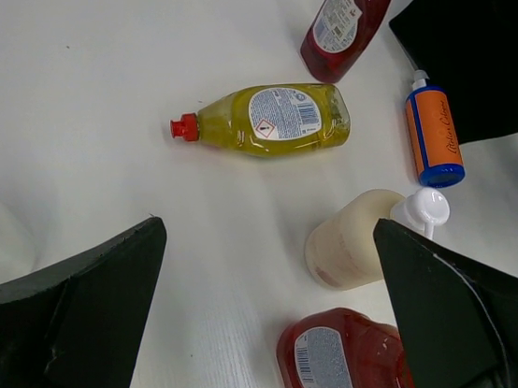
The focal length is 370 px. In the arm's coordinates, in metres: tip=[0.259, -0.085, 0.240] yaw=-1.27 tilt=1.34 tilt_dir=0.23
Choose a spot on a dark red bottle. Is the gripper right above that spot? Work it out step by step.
Dark red bottle: pixel (342, 30)
Spot straight below the gripper: (200, 305)
Error right in the image ≈ 0.130 m
Error up in the image ≈ 0.319 m
Image right, in the arm's axes = (cos(yaw), sin(yaw)) = (cos(-1.27), sin(-1.27)) = (0.296, -0.955)
Image up, in the arm's axes = (-sin(yaw), cos(yaw)) = (0.955, 0.296)
Move = error right * image right + error up * image up = 0.130 * (0.296, -0.955) + 0.319 * (0.955, 0.296) = (0.343, -0.030) m
Goal = tip + move = (0.259, -0.085) + (0.343, -0.030) = (0.602, -0.115) m
Distance to move = sqrt(0.343^2 + (-0.030)^2) = 0.344 m
Lined up (within 0.02 m)? 0.344 >= 0.02, so no
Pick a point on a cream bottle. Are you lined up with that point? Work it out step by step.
Cream bottle: pixel (340, 251)
Spot straight below the gripper: (200, 305)
Error right in the image ≈ 0.110 m
Error up in the image ≈ 0.040 m
Image right, in the arm's axes = (cos(yaw), sin(yaw)) = (cos(-1.27), sin(-1.27)) = (0.296, -0.955)
Image up, in the arm's axes = (-sin(yaw), cos(yaw)) = (0.955, 0.296)
Move = error right * image right + error up * image up = 0.110 * (0.296, -0.955) + 0.040 * (0.955, 0.296) = (0.071, -0.093) m
Goal = tip + move = (0.259, -0.085) + (0.071, -0.093) = (0.330, -0.178) m
Distance to move = sqrt(0.071^2 + (-0.093)^2) = 0.117 m
Lined up (within 0.02 m)? 0.117 >= 0.02, so no
